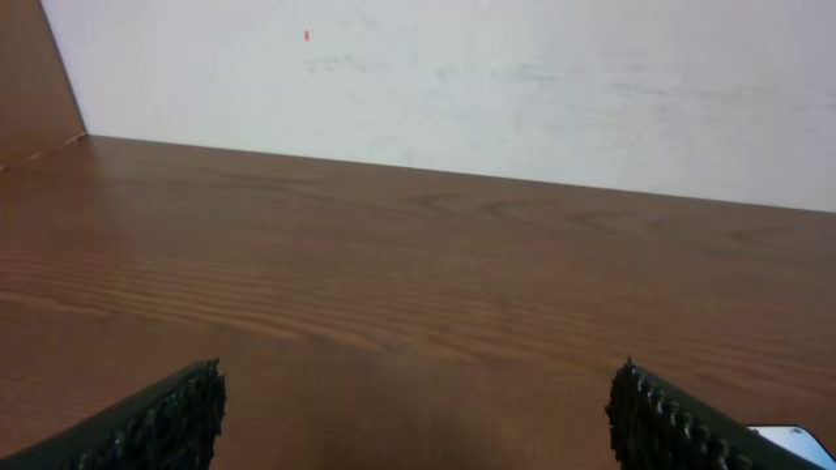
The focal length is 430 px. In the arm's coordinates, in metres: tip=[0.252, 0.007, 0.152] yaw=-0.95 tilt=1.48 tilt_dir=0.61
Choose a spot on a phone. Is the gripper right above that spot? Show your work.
Phone: at (793, 438)
Spot straight below the gripper: below the picture
Gap right in the picture ≈ 0.250 m
Gap up in the picture ≈ 0.097 m
Picture right, in the arm's axes = (cos(yaw), sin(yaw)) = (cos(-0.95), sin(-0.95)) = (0.582, -0.813)
Picture up, in the arm's axes = (-sin(yaw), cos(yaw)) = (0.813, 0.582)
Move = gap right × picture right + gap up × picture up = 0.250 × (0.582, -0.813) + 0.097 × (0.813, 0.582) = (0.224, -0.147) m
New position = tip + move = (0.252, 0.007) + (0.224, -0.147) = (0.476, -0.140) m
Distance to move = √(0.224² + (-0.147)²) = 0.268 m
Lined up (within 0.02 m)? 0.268 ≥ 0.02, so no
